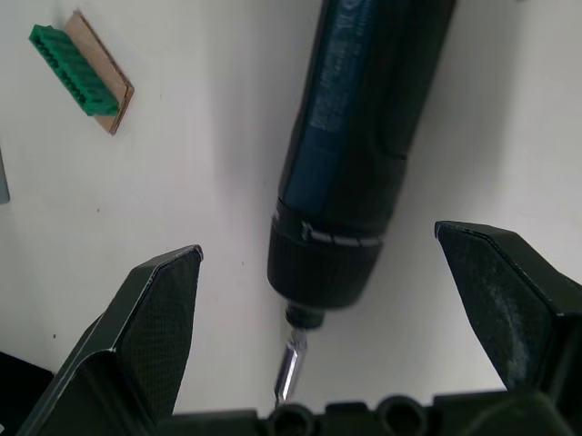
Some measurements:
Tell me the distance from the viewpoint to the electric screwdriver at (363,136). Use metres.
0.103
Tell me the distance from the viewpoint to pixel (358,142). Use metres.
0.103
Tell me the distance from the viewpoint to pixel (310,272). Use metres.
0.120
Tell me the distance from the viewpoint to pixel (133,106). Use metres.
0.171
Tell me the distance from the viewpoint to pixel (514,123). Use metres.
0.117
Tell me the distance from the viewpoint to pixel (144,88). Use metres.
0.167
